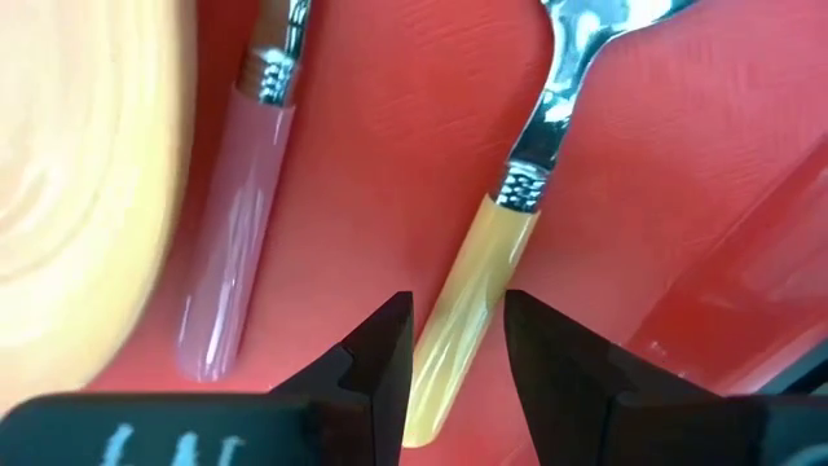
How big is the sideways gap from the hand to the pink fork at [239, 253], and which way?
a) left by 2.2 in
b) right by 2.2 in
a) left by 2.2 in
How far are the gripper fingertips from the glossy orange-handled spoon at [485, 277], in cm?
1.2 cm
